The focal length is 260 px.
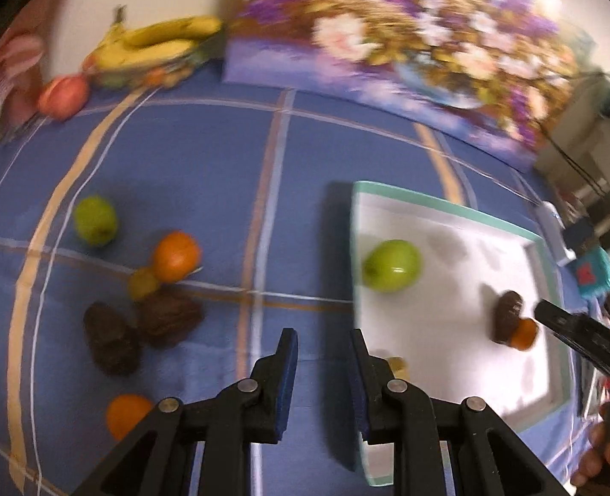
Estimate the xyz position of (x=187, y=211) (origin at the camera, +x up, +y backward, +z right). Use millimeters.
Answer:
(32, -202, -98)

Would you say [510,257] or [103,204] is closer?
[103,204]

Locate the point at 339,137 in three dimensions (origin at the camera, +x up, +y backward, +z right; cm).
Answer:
(12.8, -28.1, 3.9)

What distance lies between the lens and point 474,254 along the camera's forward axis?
0.243m

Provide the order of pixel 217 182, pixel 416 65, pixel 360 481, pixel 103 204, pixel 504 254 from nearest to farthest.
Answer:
pixel 360 481 < pixel 103 204 < pixel 217 182 < pixel 504 254 < pixel 416 65

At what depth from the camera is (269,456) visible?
5.09 inches

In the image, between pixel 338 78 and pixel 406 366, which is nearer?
pixel 406 366

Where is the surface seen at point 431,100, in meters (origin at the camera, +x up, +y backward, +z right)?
(0.229, -0.321, 0.188)

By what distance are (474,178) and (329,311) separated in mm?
297

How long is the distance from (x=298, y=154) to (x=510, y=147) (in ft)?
1.364

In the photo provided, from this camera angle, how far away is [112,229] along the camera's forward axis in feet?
0.539

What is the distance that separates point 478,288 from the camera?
22.3 centimetres

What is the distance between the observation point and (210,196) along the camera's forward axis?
212mm

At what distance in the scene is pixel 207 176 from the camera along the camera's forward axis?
8.72 inches

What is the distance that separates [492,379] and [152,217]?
34.1 centimetres

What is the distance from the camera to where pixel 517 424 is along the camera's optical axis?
0.155 m

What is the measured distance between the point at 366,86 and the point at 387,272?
289 millimetres

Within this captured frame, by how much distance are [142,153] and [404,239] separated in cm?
27.5

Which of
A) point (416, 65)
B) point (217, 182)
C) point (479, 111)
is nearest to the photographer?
point (217, 182)

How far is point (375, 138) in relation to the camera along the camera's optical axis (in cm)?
29.6

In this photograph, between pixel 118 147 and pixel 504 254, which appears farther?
pixel 504 254

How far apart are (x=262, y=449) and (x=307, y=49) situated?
0.424 metres

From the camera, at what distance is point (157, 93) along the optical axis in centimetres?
27.8
